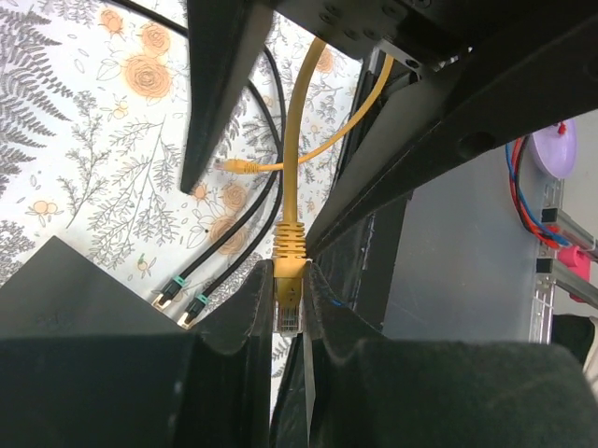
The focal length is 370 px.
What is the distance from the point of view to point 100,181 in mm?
320

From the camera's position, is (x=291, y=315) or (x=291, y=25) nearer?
(x=291, y=315)

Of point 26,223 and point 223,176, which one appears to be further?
point 223,176

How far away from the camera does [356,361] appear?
0.133 ft

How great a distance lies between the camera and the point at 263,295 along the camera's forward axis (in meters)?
0.104

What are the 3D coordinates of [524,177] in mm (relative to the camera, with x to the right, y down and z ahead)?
(450, -96, 701)

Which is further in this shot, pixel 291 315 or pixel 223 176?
pixel 223 176

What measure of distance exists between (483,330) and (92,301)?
0.582m

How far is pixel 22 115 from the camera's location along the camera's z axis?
0.294 meters

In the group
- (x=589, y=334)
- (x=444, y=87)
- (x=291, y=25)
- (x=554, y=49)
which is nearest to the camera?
(x=554, y=49)

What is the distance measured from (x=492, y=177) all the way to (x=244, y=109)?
1.590 ft

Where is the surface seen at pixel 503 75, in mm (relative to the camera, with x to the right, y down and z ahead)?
(45, -33, 78)

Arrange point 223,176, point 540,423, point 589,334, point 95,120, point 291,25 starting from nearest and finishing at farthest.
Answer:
1. point 540,423
2. point 95,120
3. point 223,176
4. point 291,25
5. point 589,334

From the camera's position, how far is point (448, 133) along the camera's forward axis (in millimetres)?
95

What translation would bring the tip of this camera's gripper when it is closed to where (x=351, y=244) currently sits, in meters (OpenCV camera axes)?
(0.077, 0.003, 0.316)

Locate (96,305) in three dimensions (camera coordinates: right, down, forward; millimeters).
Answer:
(-156, 63, 290)

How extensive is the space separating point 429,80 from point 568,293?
899mm

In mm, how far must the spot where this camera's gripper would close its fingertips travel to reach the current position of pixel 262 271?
23

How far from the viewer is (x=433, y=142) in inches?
3.87

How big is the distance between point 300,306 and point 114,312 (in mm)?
218

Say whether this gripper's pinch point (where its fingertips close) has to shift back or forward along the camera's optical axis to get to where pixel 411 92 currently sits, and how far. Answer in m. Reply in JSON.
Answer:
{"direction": "back", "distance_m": 0.027}

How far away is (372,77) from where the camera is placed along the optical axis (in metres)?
0.510

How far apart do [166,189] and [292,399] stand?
26.3 centimetres

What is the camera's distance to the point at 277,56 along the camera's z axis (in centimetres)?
42.8

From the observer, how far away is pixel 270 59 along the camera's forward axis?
41.5 cm

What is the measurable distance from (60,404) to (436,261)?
576 mm

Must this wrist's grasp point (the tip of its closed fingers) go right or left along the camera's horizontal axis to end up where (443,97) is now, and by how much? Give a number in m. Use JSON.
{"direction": "right", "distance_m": 0.040}
